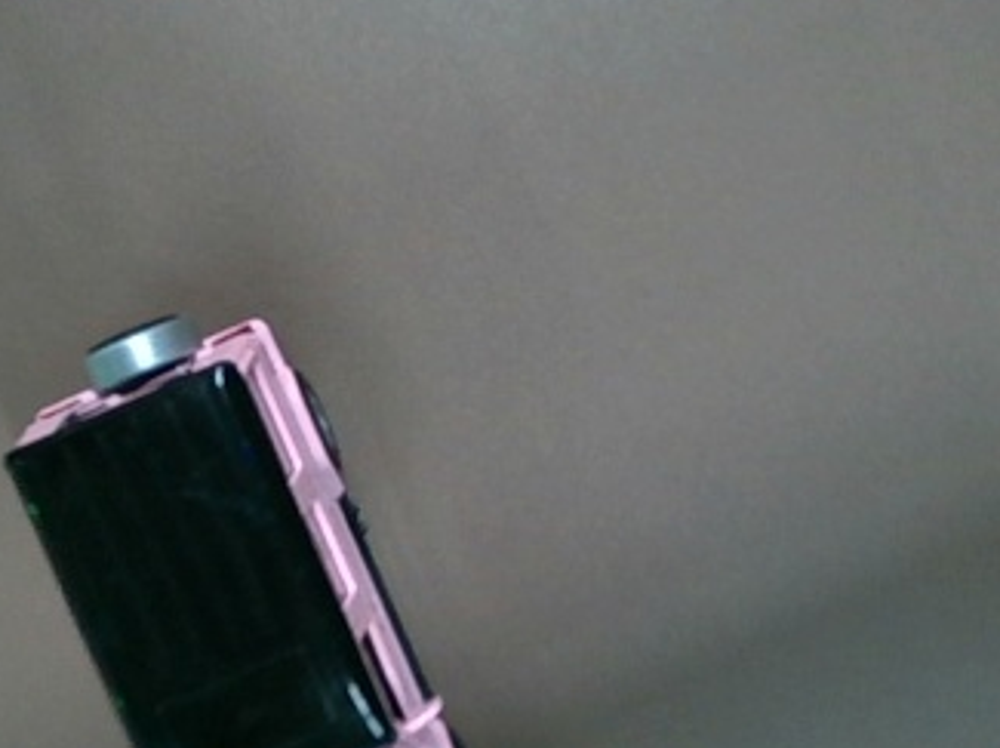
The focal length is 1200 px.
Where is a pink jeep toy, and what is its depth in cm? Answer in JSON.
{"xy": [198, 521], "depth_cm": 19.7}
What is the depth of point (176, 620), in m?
0.199
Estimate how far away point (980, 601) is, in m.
0.248
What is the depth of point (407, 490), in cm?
24.7
